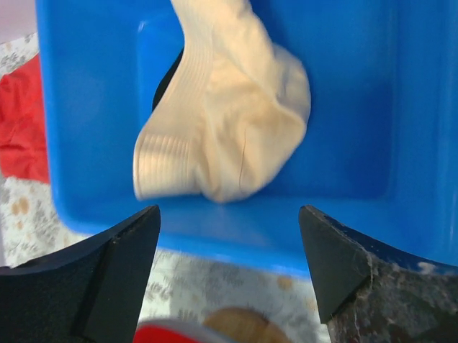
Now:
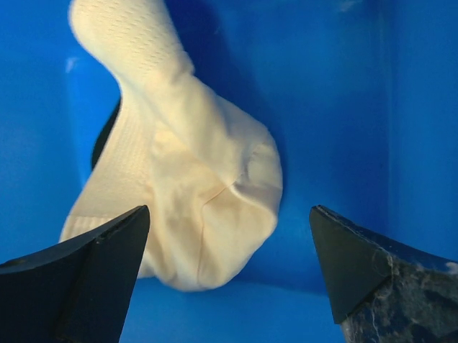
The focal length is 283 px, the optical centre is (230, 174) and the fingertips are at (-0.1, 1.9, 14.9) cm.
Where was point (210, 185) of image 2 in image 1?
[255, 100]
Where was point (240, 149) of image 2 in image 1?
[282, 70]
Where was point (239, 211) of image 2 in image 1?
[277, 123]
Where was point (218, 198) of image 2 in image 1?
[261, 112]
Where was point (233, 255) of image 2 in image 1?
[270, 160]
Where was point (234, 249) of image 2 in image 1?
[271, 155]
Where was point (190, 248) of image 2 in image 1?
[234, 160]
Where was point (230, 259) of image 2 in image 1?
[267, 164]
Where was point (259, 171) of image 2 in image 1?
[294, 91]
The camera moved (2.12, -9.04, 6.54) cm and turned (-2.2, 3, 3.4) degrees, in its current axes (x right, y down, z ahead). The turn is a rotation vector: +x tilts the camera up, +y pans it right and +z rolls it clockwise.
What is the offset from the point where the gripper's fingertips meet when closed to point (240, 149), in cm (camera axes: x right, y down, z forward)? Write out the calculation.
Same point in image 1: (282, 70)
Lens distortion: small
Corrected for the turn = (282, 70) rotated by (2.2, -3, -3.4) degrees = (261, 56)
Parallax in y = 56 - 149 = -93 px
Pixels from centre = 56 - 174 = -118 px
Depth = (focal length * move down - pixels from centre * move ahead) / parallax = (283 * (-9.04) - (-118) * 6.54) / (-93) = (-2558.32 - (-771.72)) / (-93) = -1786.6 / (-93) = 19.2 cm
Right of the camera = (x - centre x) * depth / focal length = (240 - 230) * 19.2 / 283 = 0.7 cm
Down from the camera = (y - centre y) * depth / focal length = (149 - 174) * 19.2 / 283 = -1.7 cm
Offset = (right, down, depth) - fingertips = (0.7, -1.7, 19.2) - (-0.1, 1.9, 14.9) = (0.8, -3.6, 4.3) cm
Between the fingers? no
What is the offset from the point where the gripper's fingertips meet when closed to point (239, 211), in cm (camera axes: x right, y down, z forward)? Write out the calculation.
Same point in image 1: (277, 123)
Lens distortion: small
Corrected for the turn = (277, 123) rotated by (2.2, -3, -3.4) degrees = (259, 110)
Parallax in y = 110 - 211 = -101 px
Pixels from centre = 110 - 174 = -64 px
Depth = (focal length * move down - pixels from centre * move ahead) / parallax = (283 * (-9.04) - (-64) * 6.54) / (-101) = (-2558.32 - (-418.56)) / (-101) = -2139.76 / (-101) = 21.2 cm
Right of the camera = (x - centre x) * depth / focal length = (239 - 230) * 21.2 / 283 = 0.7 cm
Down from the camera = (y - centre y) * depth / focal length = (211 - 174) * 21.2 / 283 = 2.8 cm
Offset = (right, down, depth) - fingertips = (0.7, 2.8, 21.2) - (-0.1, 1.9, 14.9) = (0.8, 0.9, 6.3) cm
Between the fingers? no
